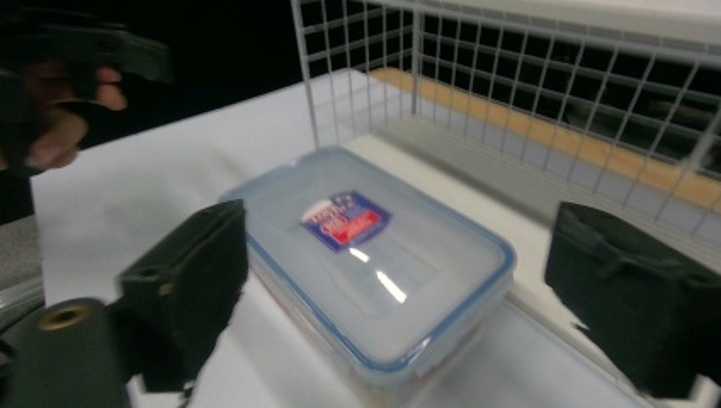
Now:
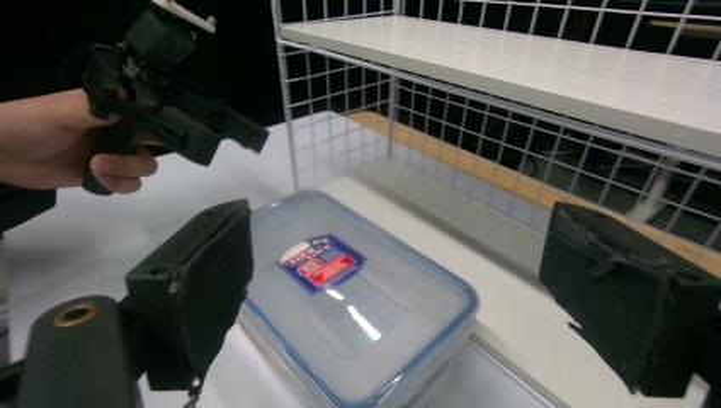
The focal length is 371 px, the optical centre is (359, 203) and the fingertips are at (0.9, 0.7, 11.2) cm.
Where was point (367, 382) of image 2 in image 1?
[396, 341]
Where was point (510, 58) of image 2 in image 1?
out of view
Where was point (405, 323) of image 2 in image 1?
[435, 282]
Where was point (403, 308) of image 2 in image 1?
[432, 267]
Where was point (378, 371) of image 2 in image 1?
[408, 330]
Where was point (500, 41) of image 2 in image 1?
out of view
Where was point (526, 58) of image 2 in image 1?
out of view
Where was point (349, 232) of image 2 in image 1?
[373, 188]
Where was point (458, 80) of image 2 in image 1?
[491, 6]
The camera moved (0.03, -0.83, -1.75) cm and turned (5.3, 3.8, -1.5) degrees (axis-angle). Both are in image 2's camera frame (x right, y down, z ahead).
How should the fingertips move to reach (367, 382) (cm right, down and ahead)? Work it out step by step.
Same point in image 1: (396, 341)
Lens distortion: small
Corrected for the turn = (396, 341) rotated by (-5.3, -3.8, 1.5) degrees = (368, 382)
Disparity in x = 368 − 367 = 1 px, too small to triangulate
Depth by eye ≈ 19.3 cm
Right of the camera = (x − centre x) × depth ÷ focal length = (367 − 359) × 19.3 ÷ 371 = 0.4 cm
Down from the camera = (y − centre y) × depth ÷ focal length = (382 − 203) × 19.3 ÷ 371 = 9.3 cm
From the fingertips = (right, down, depth) − fingertips = (0.4, 9.3, 19.3) − (0.9, 0.7, 11.2) = (-0.5, 8.6, 8.1) cm
Between the fingers? no
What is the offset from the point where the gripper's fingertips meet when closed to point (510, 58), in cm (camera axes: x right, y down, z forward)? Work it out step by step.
Same point in image 1: out of view, so can't triangulate
Depth by eye ≈ 24.1 cm
Right of the camera = (x − centre x) × depth ÷ focal length = (510 − 359) × 24.1 ÷ 371 = 9.8 cm
Down from the camera = (y − centre y) × depth ÷ focal length = (58 − 203) × 24.1 ÷ 371 = -9.4 cm
From the fingertips = (right, down, depth) − fingertips = (9.8, -9.4, 24.1) − (0.9, 0.7, 11.2) = (8.9, -10.1, 12.9) cm
Between the fingers? no
